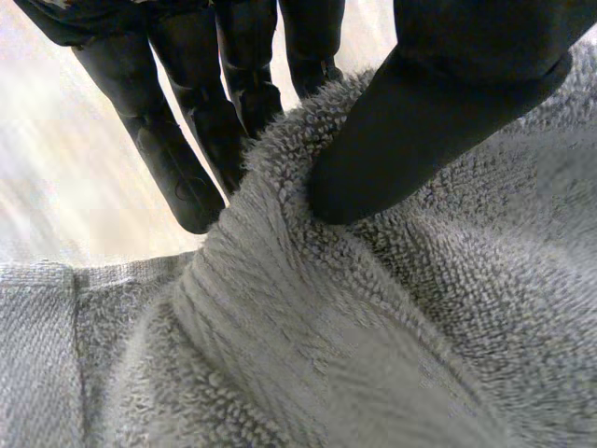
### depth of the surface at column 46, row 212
Approximately 503 millimeters.

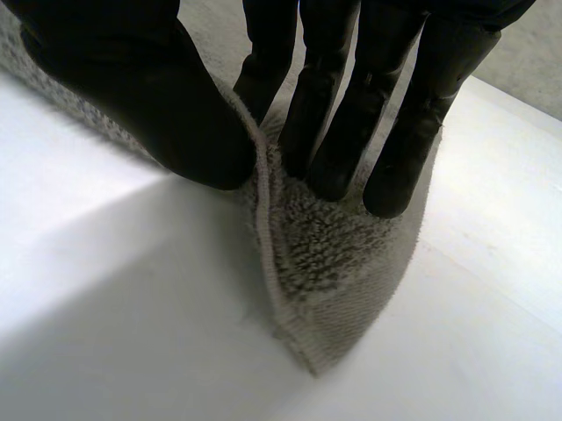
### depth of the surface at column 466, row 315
Approximately 127 millimeters.

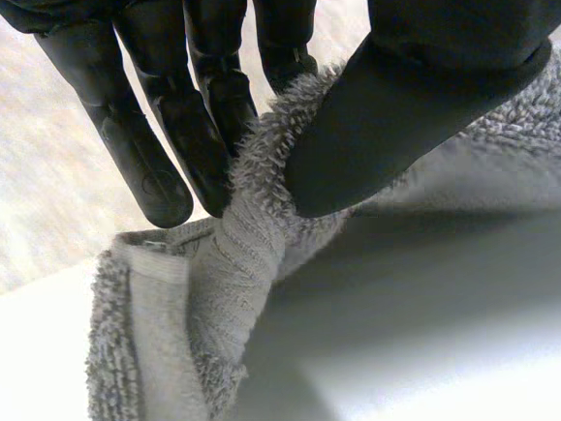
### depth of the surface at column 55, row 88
Approximately 549 millimeters.

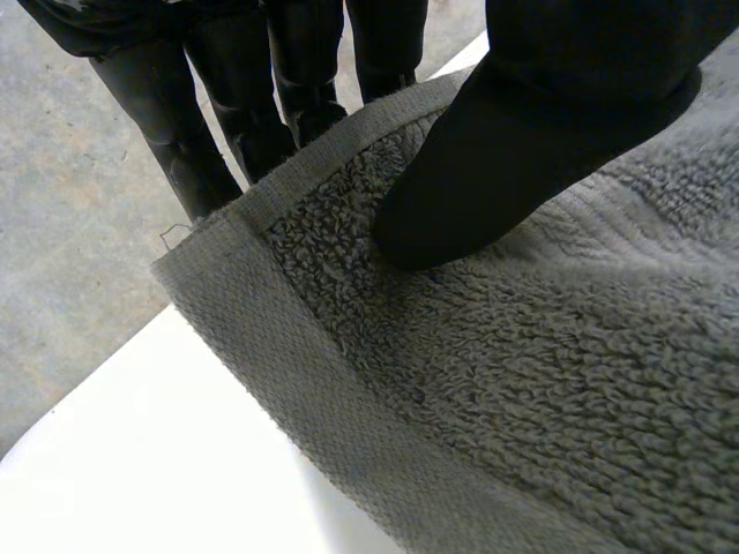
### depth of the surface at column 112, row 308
Approximately 504 millimeters.

